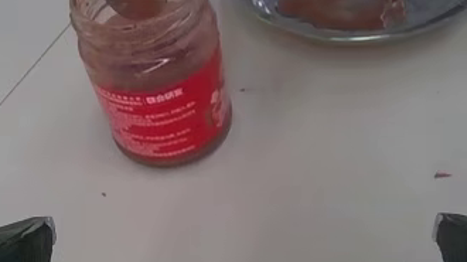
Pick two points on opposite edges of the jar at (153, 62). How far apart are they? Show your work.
Real span ~ 5.3 cm
Edge pixels: (91, 79), (219, 45)
Apparent span = sqrt((219 - 91)**2 + (79 - 45)**2) = 132 px
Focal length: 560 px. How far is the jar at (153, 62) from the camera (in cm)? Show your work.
Distance = focal length * real span / apparent span = 560 * 5.3 / 132 = 22.5 cm
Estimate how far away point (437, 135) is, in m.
0.245
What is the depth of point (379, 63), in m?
0.277
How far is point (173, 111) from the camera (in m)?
0.226
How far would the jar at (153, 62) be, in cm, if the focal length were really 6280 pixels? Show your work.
Distance = focal length * real span / apparent span = 6280 * 5.3 / 132 = 252.2 cm
